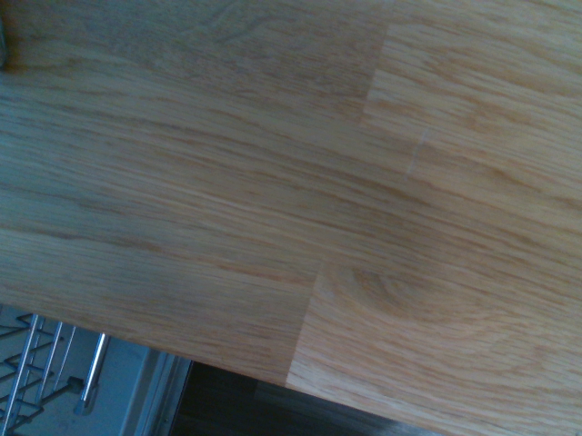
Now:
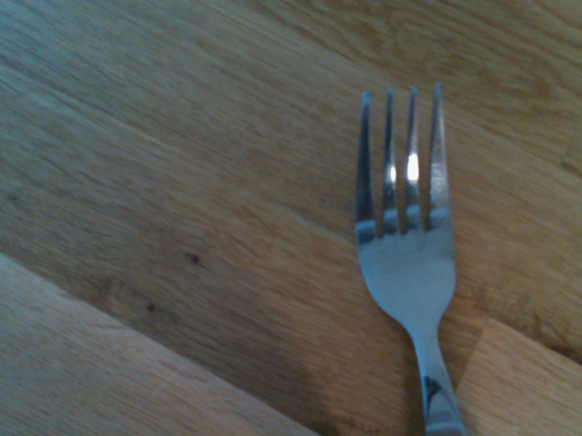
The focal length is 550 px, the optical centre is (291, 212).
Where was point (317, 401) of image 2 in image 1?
out of view
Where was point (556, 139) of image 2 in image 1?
out of view
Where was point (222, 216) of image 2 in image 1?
out of view
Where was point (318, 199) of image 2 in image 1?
out of view
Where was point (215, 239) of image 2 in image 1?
out of view
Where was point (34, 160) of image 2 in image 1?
out of view
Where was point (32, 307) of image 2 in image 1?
out of view
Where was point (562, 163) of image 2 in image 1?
out of view
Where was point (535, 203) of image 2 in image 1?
out of view
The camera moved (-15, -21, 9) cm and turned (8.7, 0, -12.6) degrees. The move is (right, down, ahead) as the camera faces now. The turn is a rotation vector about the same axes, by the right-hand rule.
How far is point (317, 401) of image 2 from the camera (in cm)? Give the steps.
In image 1: out of view, so can't triangulate
Depth by eye: about 15.8 cm
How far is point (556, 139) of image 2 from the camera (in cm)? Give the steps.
In image 1: out of view, so can't triangulate
Depth by eye: about 17.5 cm
